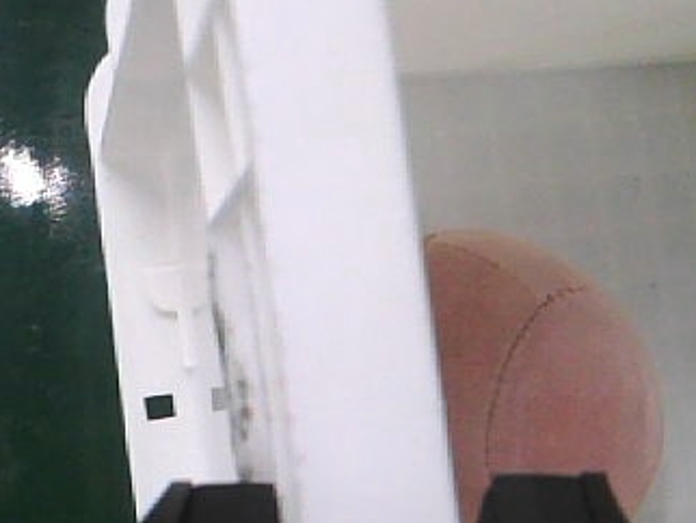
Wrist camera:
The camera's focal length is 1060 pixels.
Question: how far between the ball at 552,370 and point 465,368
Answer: About 2.4 centimeters

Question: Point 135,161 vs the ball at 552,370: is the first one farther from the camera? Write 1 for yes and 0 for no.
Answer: 1

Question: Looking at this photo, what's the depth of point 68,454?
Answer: About 34.0 centimeters

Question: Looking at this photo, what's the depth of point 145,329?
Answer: About 32.7 centimeters

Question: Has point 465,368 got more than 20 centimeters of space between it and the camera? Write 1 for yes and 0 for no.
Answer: 1

